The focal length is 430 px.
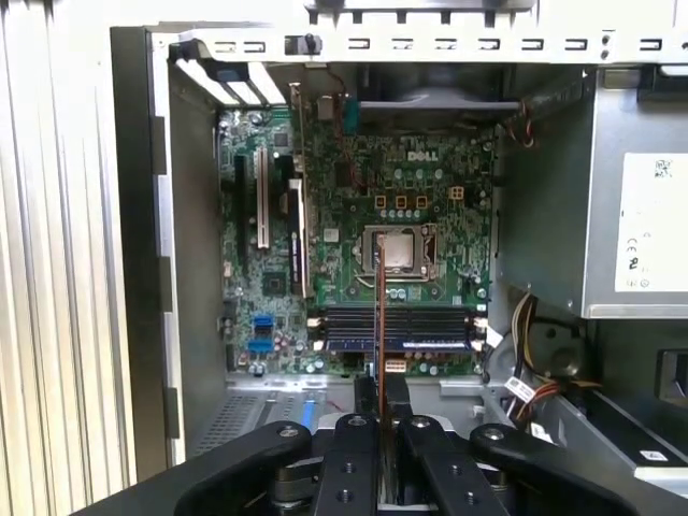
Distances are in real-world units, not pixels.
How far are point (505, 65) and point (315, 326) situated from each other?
0.25m

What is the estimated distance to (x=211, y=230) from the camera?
0.37 m

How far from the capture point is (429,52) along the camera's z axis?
0.21m

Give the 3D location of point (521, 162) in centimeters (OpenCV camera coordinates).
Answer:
(14.1, -7.9, 33.6)

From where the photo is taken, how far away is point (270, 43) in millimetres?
216

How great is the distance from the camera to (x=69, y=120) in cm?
38.7

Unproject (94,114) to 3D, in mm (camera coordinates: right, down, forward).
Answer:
(-230, -136, 386)

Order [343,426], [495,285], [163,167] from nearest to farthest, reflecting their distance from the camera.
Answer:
[343,426] → [163,167] → [495,285]

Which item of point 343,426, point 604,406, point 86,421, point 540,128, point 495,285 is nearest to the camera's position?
point 343,426

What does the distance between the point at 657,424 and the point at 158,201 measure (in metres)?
0.36

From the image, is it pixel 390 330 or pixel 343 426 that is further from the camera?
pixel 390 330

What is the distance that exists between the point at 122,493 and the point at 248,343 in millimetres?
321

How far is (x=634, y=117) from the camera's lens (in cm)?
23.2

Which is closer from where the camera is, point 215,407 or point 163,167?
point 163,167

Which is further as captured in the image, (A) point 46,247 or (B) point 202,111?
(A) point 46,247

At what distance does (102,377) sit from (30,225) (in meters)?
0.16

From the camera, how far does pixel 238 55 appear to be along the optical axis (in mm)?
218

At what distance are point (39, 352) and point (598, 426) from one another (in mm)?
500

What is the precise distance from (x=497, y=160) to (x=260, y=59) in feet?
0.81

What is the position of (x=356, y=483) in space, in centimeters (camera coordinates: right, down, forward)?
(0.2, 4.3, 8.2)

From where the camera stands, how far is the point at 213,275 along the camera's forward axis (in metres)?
0.37

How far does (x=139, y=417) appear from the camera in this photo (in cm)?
24.4

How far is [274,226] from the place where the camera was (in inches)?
15.11
